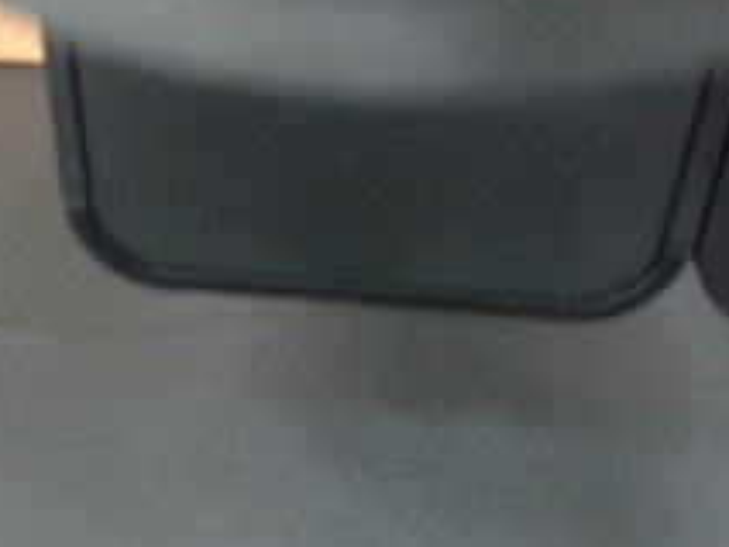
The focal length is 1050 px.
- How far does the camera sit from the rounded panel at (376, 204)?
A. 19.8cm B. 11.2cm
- A.
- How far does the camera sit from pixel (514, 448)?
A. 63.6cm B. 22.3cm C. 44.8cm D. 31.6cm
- D.
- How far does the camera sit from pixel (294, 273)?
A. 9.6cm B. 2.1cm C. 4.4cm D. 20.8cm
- D.
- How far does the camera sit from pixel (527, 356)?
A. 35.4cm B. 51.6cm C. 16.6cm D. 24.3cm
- A.
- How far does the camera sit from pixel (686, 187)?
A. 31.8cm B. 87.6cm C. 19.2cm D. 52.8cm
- C.
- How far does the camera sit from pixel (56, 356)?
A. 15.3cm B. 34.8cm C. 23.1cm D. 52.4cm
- B.
